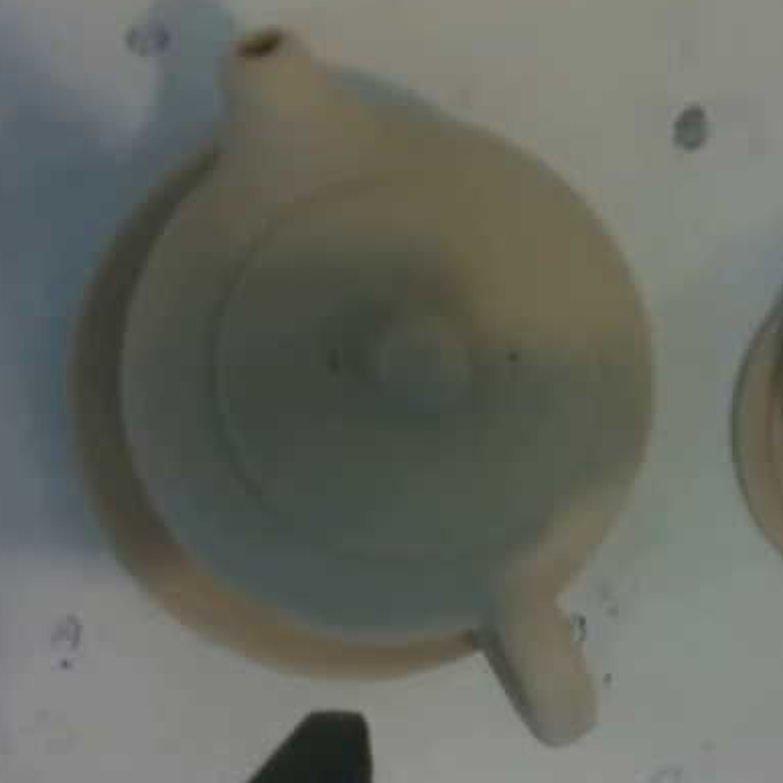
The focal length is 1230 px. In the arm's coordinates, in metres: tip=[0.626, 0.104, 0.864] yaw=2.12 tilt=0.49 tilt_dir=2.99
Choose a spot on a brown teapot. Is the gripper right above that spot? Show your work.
Brown teapot: at (386, 360)
Spot straight below the gripper: (417, 618)
Error right in the image ≈ -0.007 m
Error up in the image ≈ 0.040 m
Image right, in the arm's axes = (cos(yaw), sin(yaw)) = (cos(2.12), sin(2.12)) = (-0.522, 0.853)
Image up, in the arm's axes = (-sin(yaw), cos(yaw)) = (-0.853, -0.522)
Move = error right × image right + error up × image up = -0.007 × (-0.522, 0.853) + 0.040 × (-0.853, -0.522) = (-0.030, -0.027) m
Goal = tip + move = (0.626, 0.104) + (-0.030, -0.027) = (0.596, 0.077) m
Length of the move = √((-0.030)² + (-0.027)²) = 0.040 m
Lined up (within 0.02 m)? 0.040 ≥ 0.02, so no
